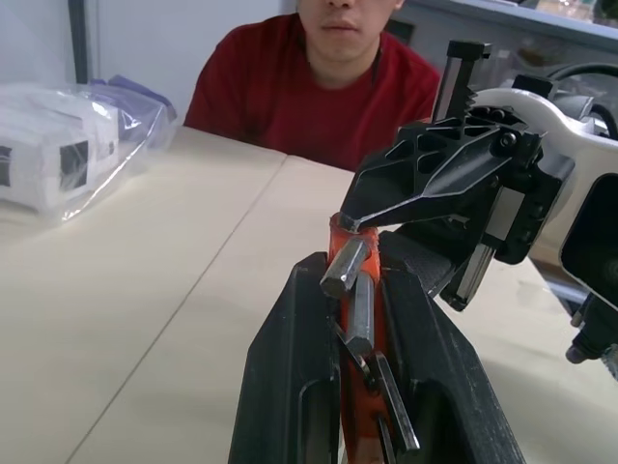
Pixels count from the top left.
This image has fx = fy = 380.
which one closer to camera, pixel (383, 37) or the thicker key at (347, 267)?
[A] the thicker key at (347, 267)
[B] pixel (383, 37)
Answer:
A
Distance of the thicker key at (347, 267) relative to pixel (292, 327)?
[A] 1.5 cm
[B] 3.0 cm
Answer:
A
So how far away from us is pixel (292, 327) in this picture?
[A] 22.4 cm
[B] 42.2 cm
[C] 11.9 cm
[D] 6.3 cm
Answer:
D
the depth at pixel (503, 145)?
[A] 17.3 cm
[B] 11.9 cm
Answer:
B
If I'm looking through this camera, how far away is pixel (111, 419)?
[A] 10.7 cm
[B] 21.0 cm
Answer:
B
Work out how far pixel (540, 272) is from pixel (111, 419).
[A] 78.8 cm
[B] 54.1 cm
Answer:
B
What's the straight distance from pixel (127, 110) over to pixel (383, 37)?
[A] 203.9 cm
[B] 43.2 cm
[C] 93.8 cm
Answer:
B
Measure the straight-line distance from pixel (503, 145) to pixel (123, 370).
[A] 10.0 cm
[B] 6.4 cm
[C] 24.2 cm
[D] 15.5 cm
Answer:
C
